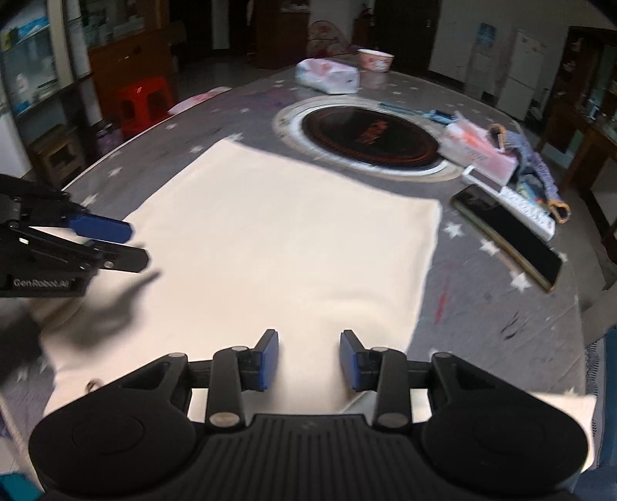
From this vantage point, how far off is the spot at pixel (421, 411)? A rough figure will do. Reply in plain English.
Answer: Maybe 14 centimetres.
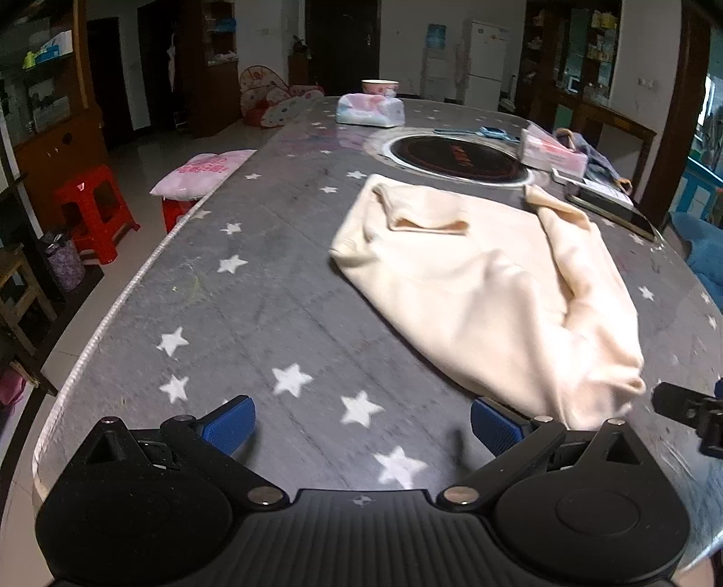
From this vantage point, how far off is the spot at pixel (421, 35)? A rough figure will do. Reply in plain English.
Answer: Maybe 331 centimetres.
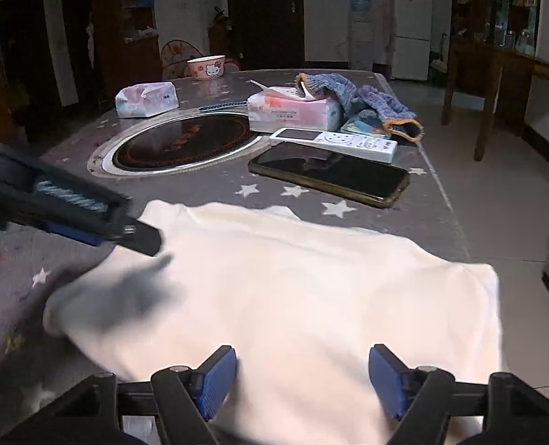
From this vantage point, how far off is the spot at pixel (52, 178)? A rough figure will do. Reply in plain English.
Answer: Maybe 12 centimetres.
